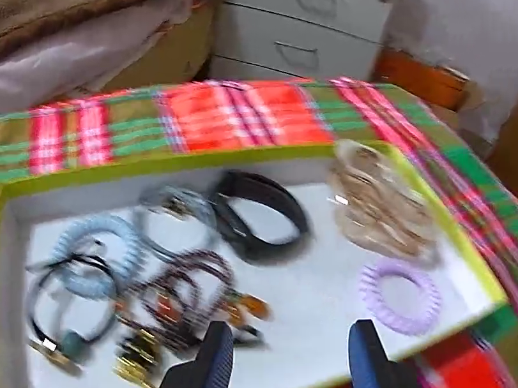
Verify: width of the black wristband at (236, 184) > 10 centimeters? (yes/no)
no
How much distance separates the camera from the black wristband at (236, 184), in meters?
0.253 meters
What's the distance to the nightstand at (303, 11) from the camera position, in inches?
30.7 inches
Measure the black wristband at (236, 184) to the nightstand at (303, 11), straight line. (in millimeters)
702 millimeters
